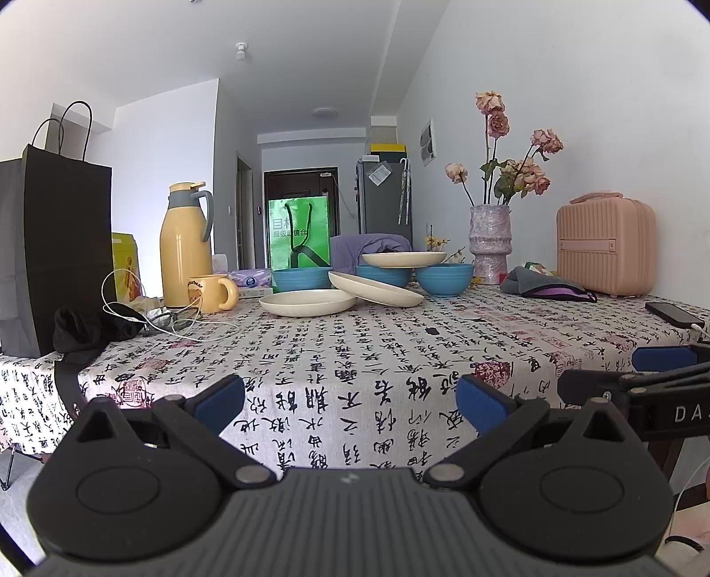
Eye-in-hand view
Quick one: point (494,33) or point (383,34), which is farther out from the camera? point (383,34)
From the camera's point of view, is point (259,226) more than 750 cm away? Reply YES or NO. NO
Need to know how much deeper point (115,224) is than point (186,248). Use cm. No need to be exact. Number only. 209
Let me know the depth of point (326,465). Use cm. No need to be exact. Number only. 30
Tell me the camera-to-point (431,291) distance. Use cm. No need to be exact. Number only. 75
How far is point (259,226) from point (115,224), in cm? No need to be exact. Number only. 232
